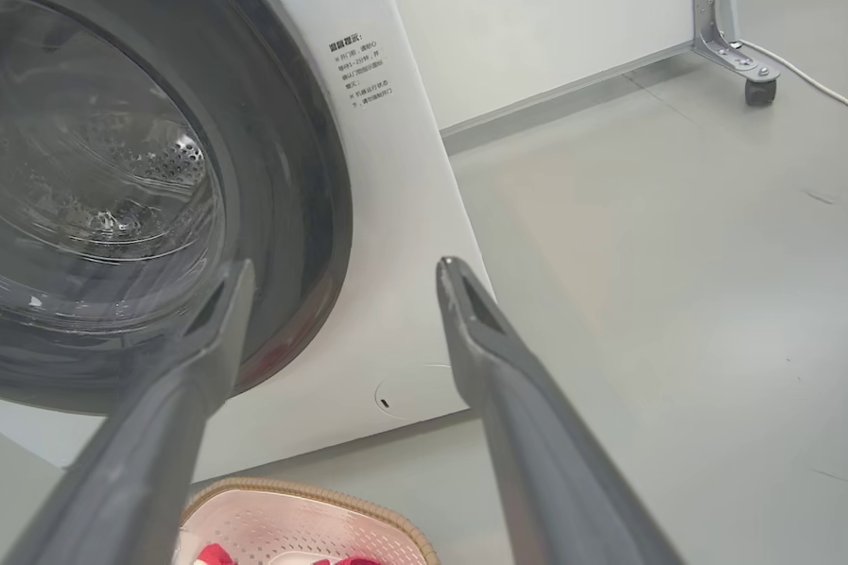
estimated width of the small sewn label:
0.032 m
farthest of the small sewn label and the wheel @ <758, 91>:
the wheel
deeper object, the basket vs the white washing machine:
the basket
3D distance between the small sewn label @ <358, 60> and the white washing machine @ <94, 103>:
0.211 m
